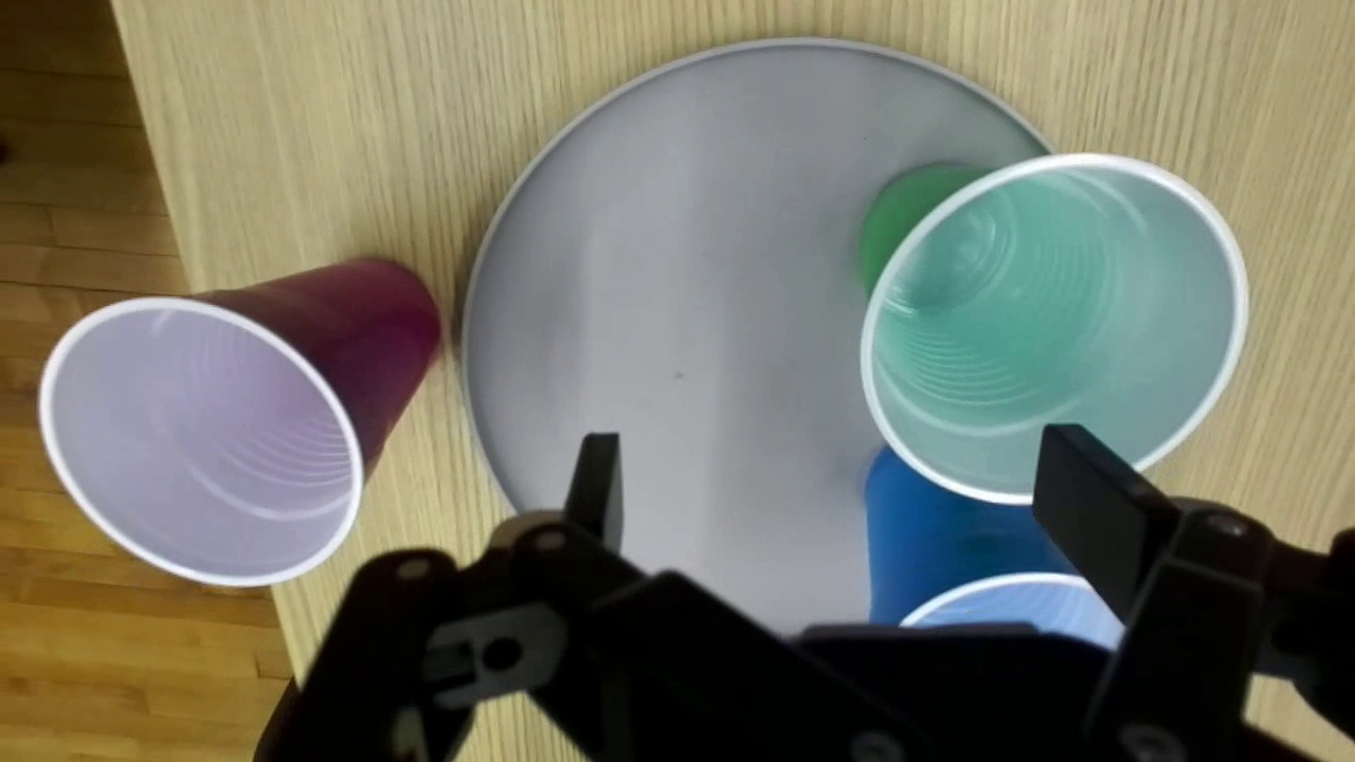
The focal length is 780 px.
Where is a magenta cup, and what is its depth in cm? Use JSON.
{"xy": [223, 398], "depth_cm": 27.4}
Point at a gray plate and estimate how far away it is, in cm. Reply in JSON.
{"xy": [665, 305], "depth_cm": 32.4}
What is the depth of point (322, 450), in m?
0.279
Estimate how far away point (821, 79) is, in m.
0.287
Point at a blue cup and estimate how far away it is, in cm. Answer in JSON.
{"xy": [971, 567], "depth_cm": 25.7}
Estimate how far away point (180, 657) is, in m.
1.392
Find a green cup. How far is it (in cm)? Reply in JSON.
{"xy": [1055, 276], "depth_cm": 28.3}
